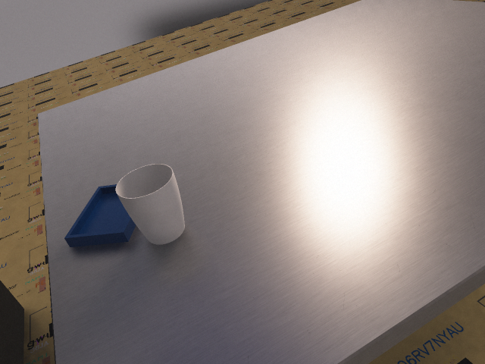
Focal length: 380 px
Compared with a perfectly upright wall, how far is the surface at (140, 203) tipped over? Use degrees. 2
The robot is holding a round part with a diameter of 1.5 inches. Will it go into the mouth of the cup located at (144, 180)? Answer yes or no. Yes.
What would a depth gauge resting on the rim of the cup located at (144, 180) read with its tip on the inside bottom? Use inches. 3.1
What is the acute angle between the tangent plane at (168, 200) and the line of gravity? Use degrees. 4
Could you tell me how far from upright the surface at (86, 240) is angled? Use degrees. 0
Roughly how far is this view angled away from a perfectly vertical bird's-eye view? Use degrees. 56
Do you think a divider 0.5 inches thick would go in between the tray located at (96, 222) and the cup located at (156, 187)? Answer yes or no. Yes.
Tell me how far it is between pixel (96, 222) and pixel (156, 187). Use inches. 4.7
